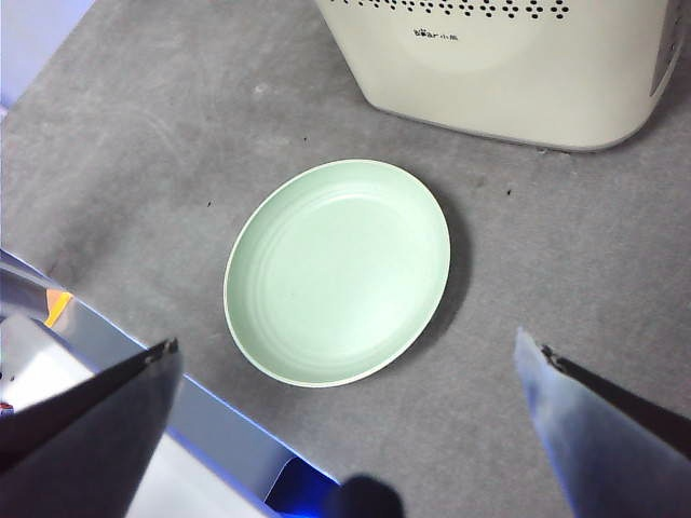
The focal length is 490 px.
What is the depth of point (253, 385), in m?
0.404
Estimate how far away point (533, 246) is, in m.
0.364
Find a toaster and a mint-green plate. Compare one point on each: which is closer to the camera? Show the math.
Toaster: at (563, 75), depth ~ 30.3 cm
Mint-green plate: at (337, 272), depth ~ 40.7 cm
Compare the depths: 30.3 < 40.7
Closer: toaster
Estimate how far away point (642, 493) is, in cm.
8.7
